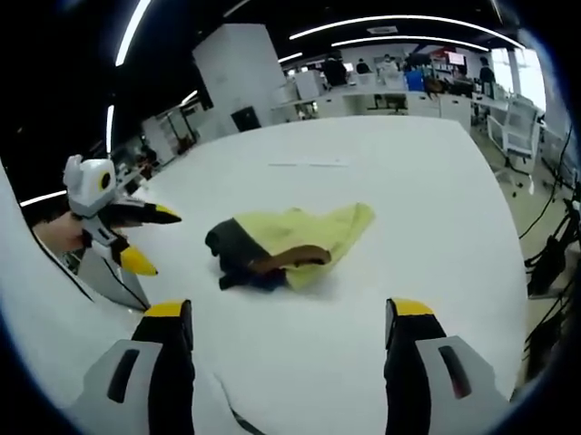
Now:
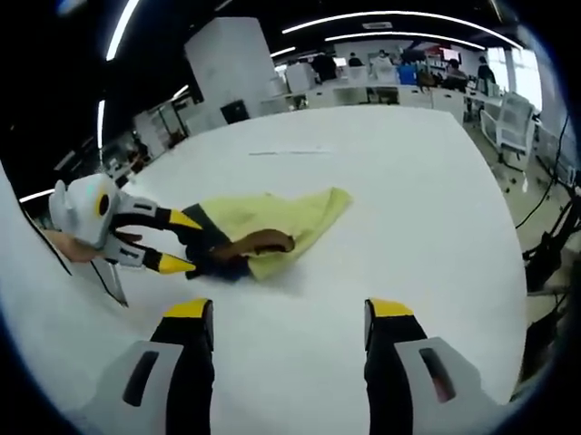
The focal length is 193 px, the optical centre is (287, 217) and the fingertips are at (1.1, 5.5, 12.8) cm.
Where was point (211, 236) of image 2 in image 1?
[249, 250]
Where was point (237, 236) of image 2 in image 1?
[277, 251]
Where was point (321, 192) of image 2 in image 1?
[347, 207]
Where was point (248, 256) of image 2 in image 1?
[285, 269]
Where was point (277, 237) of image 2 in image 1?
[317, 252]
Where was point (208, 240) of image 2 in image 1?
[246, 254]
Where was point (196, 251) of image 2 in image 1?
[233, 264]
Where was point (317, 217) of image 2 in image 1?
[345, 231]
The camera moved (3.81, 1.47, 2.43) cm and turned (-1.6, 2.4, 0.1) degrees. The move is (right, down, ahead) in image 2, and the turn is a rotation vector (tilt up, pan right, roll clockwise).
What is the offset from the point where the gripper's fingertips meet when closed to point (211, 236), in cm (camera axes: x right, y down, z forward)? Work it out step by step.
Match in image 1: (249, 250)
Lens distortion: too large to triangulate
Estimated depth: about 24.7 cm
Right of the camera: about -10.4 cm
Down from the camera: about 2.6 cm
From the fingertips = (right, down, depth) - fingertips = (-10.4, 2.6, 24.7) - (1.1, 5.5, 12.8) = (-11.5, -2.9, 11.9) cm
Between the fingers? no
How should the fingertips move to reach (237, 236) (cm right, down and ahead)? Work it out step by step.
Match in image 1: (277, 251)
Lens distortion: small
With the camera's turn undone = (277, 251) rotated by (1.6, -2.4, -0.1) degrees = (269, 246)
Disparity in x = 269 - 237 = 32 px
Pixels from centre = 269 - 287 = -18 px
Depth = (focal length * move right - pixels from centre * move ahead) / disparity = (193 * 3.81 - (-18) * 2.43) / 32 = (735.33 - (-43.74)) / 32 = 779.07 / 32 = 24.3 cm
Right of the camera: about -6.5 cm
Down from the camera: about 2.4 cm
From the fingertips = (right, down, depth) - fingertips = (-6.5, 2.4, 24.3) - (1.1, 5.5, 12.8) = (-7.6, -3.1, 11.5) cm
Between the fingers? no
